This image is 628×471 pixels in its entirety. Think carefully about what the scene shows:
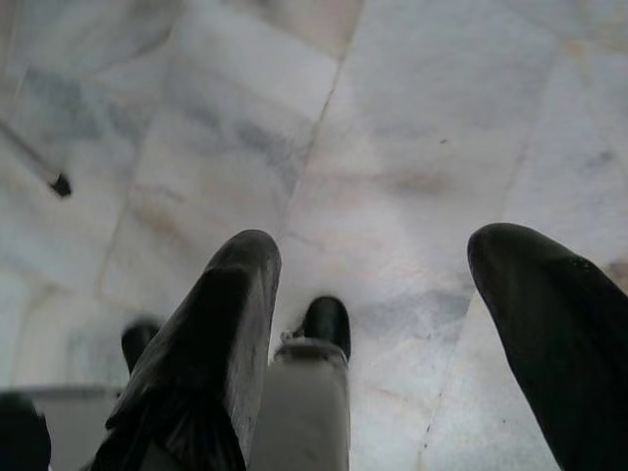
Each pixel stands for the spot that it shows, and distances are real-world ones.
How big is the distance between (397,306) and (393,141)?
0.825ft

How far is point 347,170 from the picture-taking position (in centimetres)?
61.2

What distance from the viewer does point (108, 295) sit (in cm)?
63.3

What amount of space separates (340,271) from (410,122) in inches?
9.89

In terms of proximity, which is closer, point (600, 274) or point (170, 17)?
point (600, 274)

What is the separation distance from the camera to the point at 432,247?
60.0 centimetres

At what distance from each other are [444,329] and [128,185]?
0.543m

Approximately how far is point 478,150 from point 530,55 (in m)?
0.161

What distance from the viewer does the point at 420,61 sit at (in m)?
0.605

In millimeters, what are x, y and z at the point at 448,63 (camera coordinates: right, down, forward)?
(203, -247, 601)

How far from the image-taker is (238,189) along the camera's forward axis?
0.625 m

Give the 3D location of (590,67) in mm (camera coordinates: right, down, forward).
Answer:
(409, -235, 590)

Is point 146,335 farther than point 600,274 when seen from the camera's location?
Yes

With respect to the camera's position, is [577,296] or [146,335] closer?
[577,296]

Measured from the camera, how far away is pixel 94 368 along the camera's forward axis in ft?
2.119

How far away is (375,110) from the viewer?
2.001 ft

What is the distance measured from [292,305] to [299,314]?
0.017 metres

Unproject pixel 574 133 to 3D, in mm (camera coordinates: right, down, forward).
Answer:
(388, -137, 592)

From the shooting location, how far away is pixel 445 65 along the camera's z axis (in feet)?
1.974

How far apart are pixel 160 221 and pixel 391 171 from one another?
37.3 centimetres

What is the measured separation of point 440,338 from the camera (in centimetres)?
59.7
